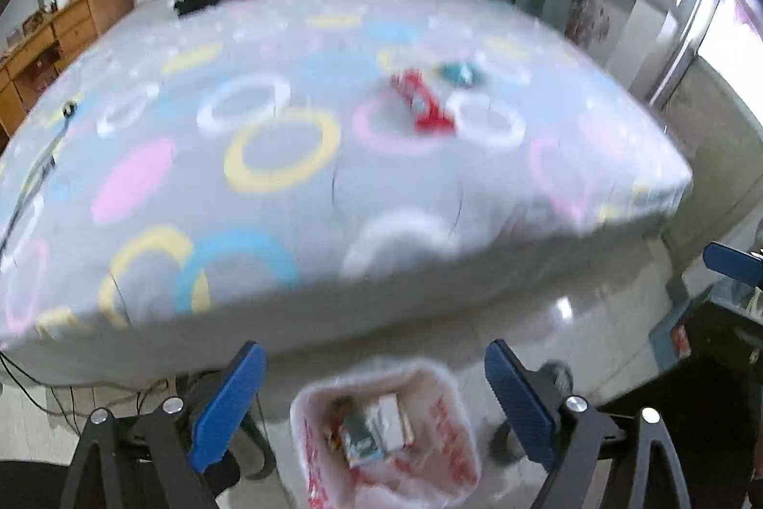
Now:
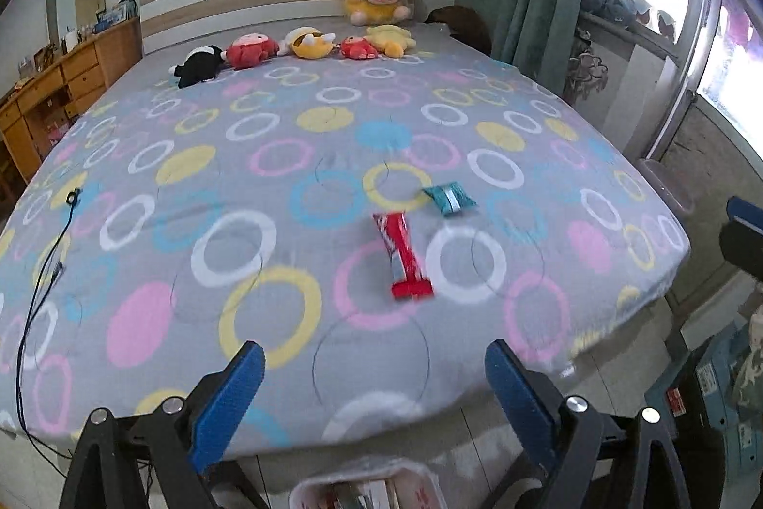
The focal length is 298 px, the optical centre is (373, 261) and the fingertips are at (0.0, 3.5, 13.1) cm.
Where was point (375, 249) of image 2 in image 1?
[391, 103]
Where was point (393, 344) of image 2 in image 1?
[421, 168]
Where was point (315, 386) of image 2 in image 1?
[334, 204]
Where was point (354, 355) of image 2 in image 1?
[379, 174]
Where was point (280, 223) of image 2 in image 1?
[294, 81]
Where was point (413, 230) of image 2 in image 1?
[430, 91]
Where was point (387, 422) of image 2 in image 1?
[419, 256]
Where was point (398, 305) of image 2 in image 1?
[422, 139]
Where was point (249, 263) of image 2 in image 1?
[261, 109]
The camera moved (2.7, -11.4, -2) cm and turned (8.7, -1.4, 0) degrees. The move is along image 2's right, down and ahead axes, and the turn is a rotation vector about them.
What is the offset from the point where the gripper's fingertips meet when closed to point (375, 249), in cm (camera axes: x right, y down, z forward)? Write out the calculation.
Match in image 1: (391, 103)
Lens distortion: too large to triangulate
Depth: about 32.7 cm
Right of the camera = (x - centre x) * depth / focal length = (375 - 373) * 32.7 / 298 = 0.2 cm
Down from the camera = (y - centre y) * depth / focal length = (249 - 261) * 32.7 / 298 = -1.3 cm
From the fingertips = (right, down, depth) - fingertips = (0.2, -1.3, 32.7) - (0.0, 3.5, 13.1) = (0.2, -4.8, 19.6) cm
Between the fingers? no
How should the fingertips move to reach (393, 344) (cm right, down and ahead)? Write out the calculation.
Match in image 1: (421, 168)
Lens distortion: small
Corrected for the turn = (421, 168) rotated by (-8.7, 1.4, 0) degrees = (427, 215)
Shift in y = 215 - 344 = -129 px
Pixels from centre = 215 - 261 = -46 px
Depth = (focal length * move down - pixels from centre * move ahead) / shift = (298 * (-11.4) - (-46) * (-2)) / (-129) = (-3397.2 - 92) / (-129) = -3489.2 / (-129) = 27.0 cm
Right of the camera: about 1.9 cm
Down from the camera: about 7.7 cm
From the fingertips = (right, down, depth) - fingertips = (1.9, 7.7, 27.0) - (0.0, 3.5, 13.1) = (1.9, 4.2, 13.9) cm
Between the fingers? no
